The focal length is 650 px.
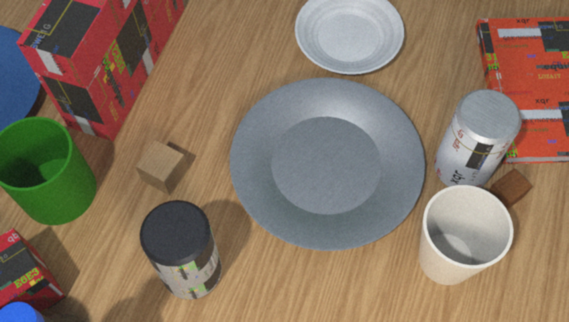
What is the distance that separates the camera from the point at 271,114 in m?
0.785

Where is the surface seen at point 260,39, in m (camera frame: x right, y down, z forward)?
(-0.031, -0.160, 0.852)

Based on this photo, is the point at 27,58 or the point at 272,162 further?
the point at 272,162

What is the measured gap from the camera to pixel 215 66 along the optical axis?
83.3 cm

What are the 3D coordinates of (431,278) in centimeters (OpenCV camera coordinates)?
(15.8, 12.6, 69.8)

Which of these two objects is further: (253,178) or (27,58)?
(253,178)

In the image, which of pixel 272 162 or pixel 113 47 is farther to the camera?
pixel 272 162

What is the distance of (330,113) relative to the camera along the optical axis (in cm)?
79.3

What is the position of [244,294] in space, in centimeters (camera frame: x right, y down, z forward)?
(-4.3, 14.4, 69.6)

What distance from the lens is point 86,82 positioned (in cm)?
67.7

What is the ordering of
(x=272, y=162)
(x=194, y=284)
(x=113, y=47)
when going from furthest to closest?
(x=272, y=162) > (x=113, y=47) > (x=194, y=284)

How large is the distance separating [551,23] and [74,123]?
0.616 m

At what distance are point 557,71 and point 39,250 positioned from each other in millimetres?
653

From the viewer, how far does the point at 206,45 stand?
0.848 meters

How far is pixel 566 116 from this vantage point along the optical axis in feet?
2.543

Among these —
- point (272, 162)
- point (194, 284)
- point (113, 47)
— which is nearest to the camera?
point (194, 284)

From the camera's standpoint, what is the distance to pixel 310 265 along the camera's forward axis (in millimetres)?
711

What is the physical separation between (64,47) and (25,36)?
0.142 feet

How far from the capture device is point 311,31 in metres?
0.845

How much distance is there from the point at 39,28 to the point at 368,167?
0.388 metres

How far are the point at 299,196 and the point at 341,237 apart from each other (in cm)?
7.1

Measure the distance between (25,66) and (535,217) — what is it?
644 millimetres

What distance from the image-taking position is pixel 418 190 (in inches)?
28.80
